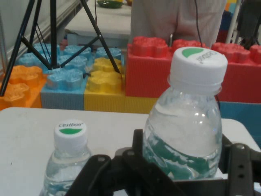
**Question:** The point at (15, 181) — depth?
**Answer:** ~414 millimetres

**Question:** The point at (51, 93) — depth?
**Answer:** ~869 millimetres

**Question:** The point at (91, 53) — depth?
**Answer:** ~1225 millimetres

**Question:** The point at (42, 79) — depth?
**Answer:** ~937 millimetres

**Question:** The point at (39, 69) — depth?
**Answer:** ~941 millimetres

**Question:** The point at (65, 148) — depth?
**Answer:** ~239 millimetres

